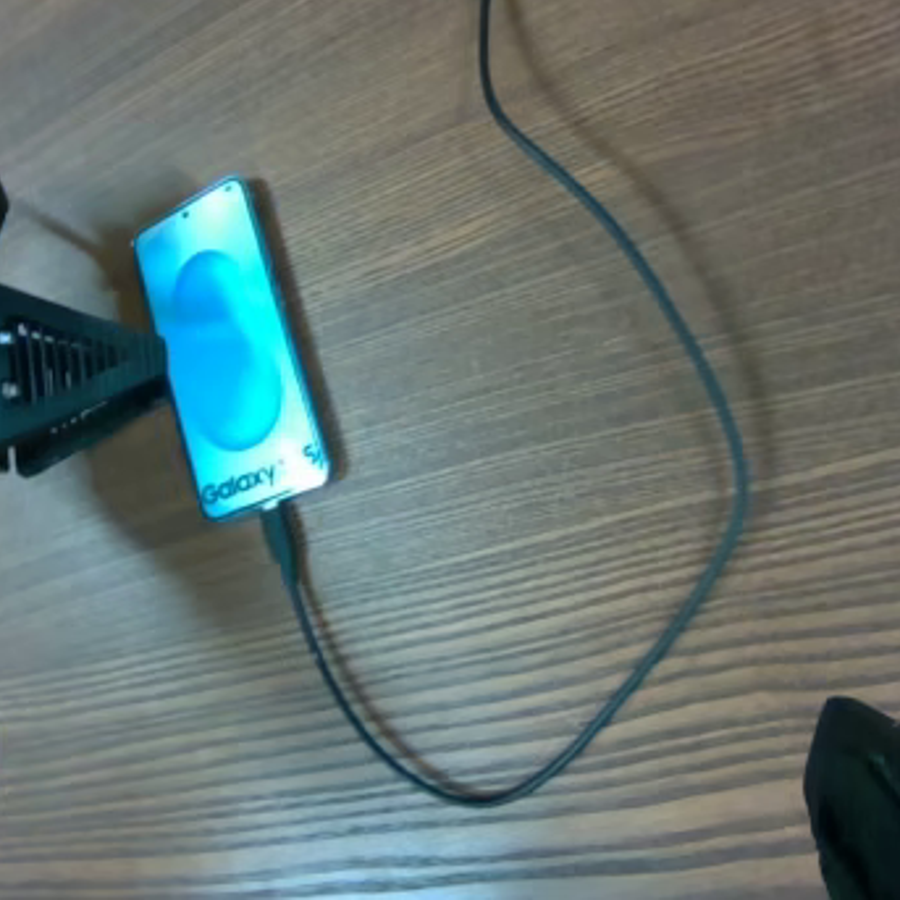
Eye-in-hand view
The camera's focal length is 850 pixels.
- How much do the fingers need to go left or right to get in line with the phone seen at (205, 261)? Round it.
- 4 in left, approximately.
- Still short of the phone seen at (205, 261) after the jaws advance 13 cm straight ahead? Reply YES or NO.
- YES.
